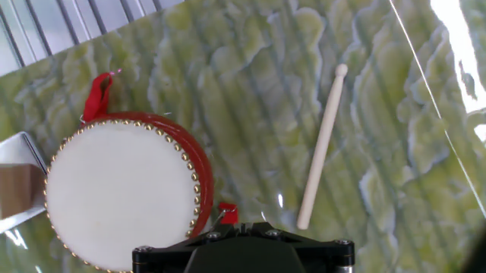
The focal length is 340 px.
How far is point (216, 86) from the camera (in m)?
0.463
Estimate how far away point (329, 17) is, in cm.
45.6
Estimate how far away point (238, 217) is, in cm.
47.2
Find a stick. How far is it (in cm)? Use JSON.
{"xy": [322, 147], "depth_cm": 45.6}
